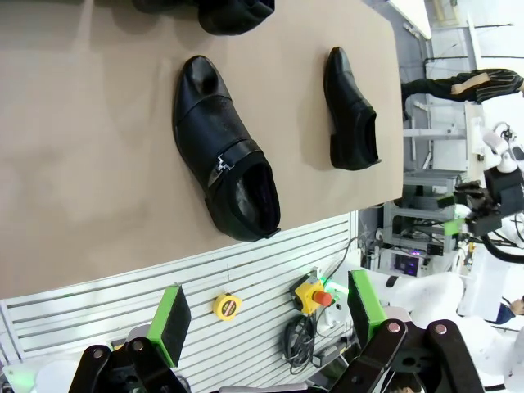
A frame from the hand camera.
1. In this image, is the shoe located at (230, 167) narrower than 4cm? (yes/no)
No.
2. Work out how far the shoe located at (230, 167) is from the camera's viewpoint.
It's about 36.7cm away.
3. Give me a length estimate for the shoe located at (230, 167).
That's around 26.2cm.
